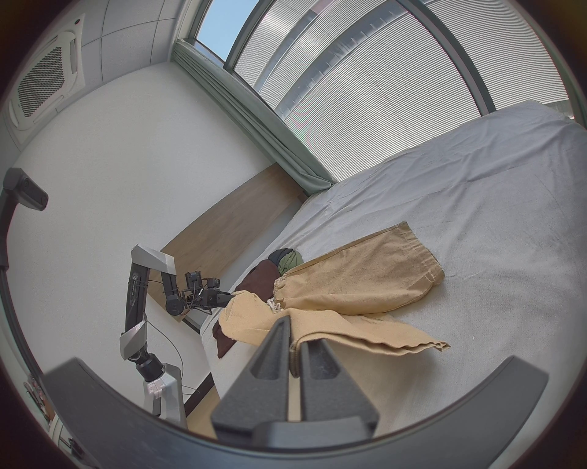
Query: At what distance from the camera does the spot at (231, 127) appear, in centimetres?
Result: 126.5 centimetres or so.
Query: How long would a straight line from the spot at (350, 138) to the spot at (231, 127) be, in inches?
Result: Close to 42.2 inches.
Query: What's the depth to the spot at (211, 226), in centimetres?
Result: Somewhere near 102.3 centimetres.
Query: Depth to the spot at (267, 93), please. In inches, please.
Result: Estimated at 44.3 inches.
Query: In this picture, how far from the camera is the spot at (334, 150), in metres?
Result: Depth: 1.186 metres.
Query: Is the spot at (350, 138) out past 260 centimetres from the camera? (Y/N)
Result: N
